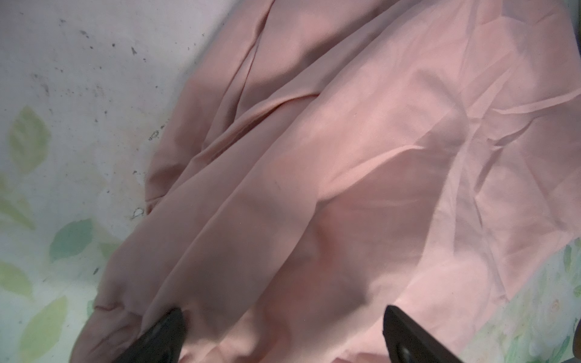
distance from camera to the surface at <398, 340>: 3.2 in.
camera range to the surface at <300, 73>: 5.2 in.
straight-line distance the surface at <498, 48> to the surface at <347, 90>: 6.7 in.
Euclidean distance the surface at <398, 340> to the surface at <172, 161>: 5.7 in.
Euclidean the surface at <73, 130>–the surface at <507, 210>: 13.7 in.
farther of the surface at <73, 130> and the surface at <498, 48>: The surface at <498, 48>.
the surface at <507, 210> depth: 7.8 in.
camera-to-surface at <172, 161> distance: 5.0 in.
